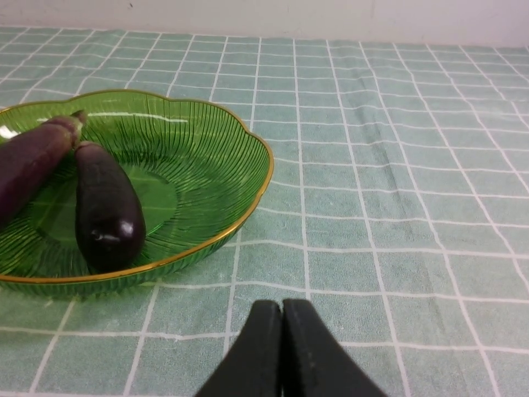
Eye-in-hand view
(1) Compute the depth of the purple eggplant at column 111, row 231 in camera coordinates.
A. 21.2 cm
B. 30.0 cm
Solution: B
